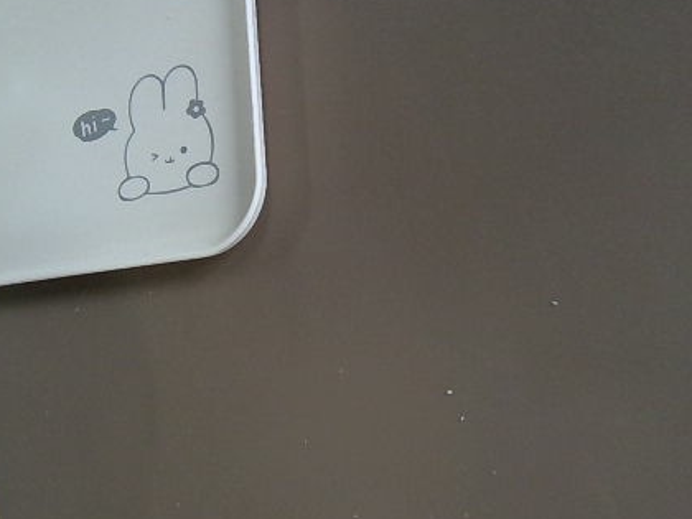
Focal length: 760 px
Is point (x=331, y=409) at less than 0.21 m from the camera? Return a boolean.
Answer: False
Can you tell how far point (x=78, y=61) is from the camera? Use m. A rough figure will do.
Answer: 0.40 m
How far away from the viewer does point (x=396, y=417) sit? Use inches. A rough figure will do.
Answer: 13 in
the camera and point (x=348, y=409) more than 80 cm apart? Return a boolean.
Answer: False
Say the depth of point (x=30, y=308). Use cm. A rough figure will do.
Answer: 41 cm
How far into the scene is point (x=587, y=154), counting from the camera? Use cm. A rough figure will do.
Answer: 30 cm
